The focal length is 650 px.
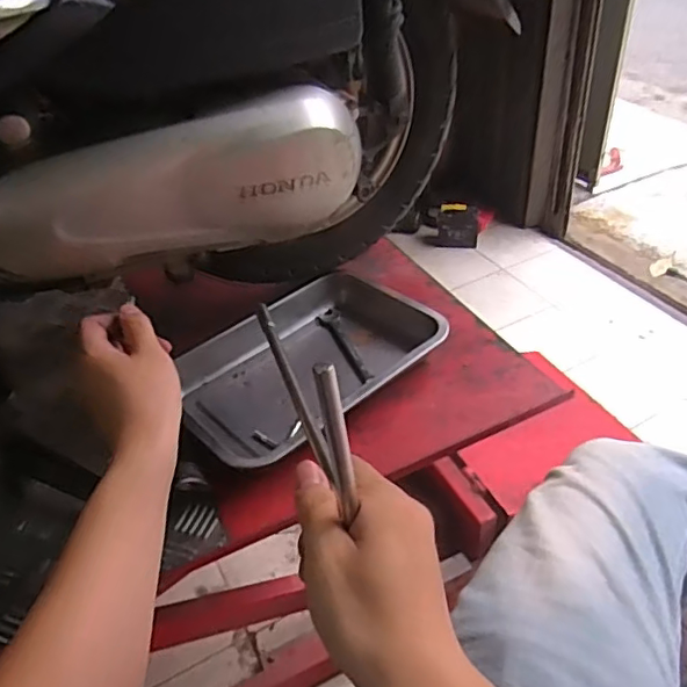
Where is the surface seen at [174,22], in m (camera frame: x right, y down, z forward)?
(-0.135, -0.256, 0.516)

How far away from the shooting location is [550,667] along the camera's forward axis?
42.5 centimetres

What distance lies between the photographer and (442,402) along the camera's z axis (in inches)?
28.48

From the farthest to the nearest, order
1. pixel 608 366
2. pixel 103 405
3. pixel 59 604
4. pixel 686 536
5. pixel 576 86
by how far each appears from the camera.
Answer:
pixel 576 86, pixel 608 366, pixel 686 536, pixel 103 405, pixel 59 604

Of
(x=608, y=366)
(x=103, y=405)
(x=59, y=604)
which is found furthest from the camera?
(x=608, y=366)

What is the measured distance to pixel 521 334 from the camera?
1695 mm

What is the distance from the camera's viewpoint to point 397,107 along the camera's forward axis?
677 millimetres

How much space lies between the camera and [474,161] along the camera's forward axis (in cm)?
208.6

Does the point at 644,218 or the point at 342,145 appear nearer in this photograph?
the point at 342,145

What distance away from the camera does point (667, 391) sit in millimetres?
1481

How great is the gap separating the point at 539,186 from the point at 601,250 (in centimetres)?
29.2

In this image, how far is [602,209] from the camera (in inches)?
87.30

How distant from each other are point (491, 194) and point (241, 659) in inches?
61.51

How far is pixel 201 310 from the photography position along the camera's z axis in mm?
943

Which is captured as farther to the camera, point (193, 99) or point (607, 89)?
point (607, 89)

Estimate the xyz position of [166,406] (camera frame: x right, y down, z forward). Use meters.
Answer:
(-0.132, 0.047, 0.482)

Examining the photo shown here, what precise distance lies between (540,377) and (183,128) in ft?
1.517

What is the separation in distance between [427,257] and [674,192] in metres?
1.006

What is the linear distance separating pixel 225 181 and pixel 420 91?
13.17 inches

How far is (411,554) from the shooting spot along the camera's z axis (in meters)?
0.317

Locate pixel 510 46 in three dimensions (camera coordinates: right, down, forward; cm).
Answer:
(45.6, -81.2, 177.0)

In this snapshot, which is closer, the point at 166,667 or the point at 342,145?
the point at 342,145

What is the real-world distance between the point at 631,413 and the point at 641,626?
3.547 feet
